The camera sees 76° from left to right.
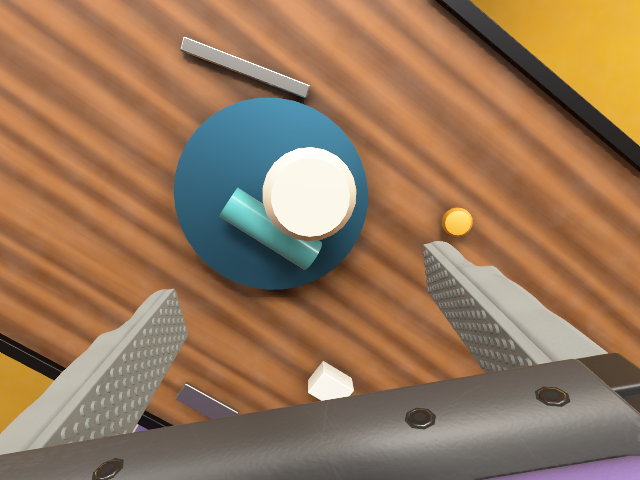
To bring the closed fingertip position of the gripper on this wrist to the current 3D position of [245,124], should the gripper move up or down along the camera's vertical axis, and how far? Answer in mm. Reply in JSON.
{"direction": "up", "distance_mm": 170}

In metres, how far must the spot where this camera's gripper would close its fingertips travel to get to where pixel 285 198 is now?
0.239

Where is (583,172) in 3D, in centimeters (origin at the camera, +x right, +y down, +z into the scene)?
(37.6, -9.6, 58.4)

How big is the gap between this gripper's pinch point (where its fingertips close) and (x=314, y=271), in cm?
39.4

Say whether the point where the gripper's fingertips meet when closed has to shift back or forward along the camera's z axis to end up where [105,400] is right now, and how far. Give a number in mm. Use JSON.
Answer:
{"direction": "back", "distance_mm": 67}

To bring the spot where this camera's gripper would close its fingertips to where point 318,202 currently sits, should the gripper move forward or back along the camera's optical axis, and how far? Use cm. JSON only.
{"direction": "forward", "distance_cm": 23.2}

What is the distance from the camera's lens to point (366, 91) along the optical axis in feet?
1.797

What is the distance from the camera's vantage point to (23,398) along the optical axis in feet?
5.367

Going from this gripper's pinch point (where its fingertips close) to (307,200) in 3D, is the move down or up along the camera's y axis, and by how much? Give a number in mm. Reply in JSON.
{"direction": "up", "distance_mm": 63}

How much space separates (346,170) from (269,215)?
0.093m

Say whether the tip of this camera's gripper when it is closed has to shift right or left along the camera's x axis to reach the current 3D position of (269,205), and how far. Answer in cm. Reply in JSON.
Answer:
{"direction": "left", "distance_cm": 4.4}

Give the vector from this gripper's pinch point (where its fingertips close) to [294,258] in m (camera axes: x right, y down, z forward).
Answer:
(-0.025, 0.001, 0.342)

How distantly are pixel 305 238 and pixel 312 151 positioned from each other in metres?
0.091

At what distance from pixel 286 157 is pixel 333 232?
0.093 m

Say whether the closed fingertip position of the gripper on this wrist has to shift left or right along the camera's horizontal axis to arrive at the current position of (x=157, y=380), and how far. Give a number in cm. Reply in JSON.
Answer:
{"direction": "left", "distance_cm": 5.2}

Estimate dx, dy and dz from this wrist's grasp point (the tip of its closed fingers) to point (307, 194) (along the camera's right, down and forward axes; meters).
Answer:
(-0.005, -0.069, 0.229)

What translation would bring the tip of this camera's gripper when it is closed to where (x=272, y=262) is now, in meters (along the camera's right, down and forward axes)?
(-0.059, 0.009, 0.386)

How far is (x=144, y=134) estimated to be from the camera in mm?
556

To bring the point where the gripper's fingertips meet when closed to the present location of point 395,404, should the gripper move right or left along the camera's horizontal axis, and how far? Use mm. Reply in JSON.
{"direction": "right", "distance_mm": 20}

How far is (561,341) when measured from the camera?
0.307 ft
